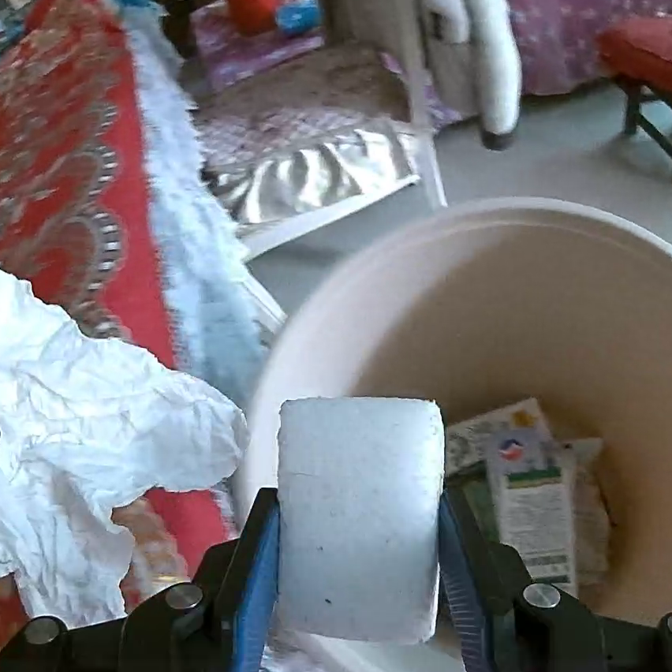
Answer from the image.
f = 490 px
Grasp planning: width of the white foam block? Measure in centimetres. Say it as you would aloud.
four centimetres
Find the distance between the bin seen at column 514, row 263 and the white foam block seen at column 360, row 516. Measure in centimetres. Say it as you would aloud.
twenty-two centimetres
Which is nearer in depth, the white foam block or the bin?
the white foam block
